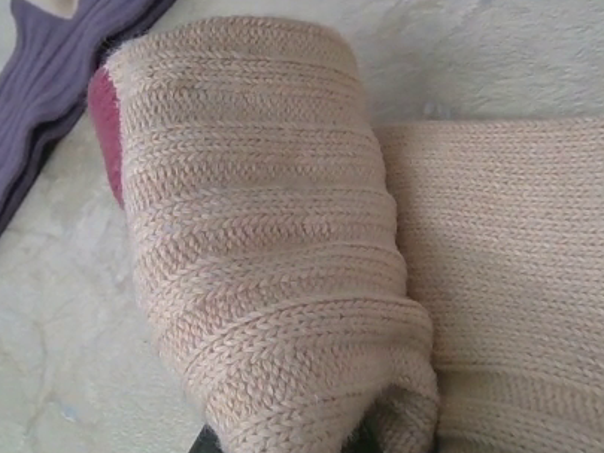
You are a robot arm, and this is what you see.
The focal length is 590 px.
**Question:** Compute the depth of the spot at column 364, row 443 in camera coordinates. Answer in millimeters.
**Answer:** 74 mm

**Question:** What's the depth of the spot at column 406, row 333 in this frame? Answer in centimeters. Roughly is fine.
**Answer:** 9 cm

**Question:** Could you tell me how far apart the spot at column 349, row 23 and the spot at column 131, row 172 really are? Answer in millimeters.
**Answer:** 87 mm

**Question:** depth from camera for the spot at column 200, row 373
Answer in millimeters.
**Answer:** 75 mm

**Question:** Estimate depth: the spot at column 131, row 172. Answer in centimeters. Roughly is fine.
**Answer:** 9 cm

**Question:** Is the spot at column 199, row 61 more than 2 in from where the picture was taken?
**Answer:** Yes

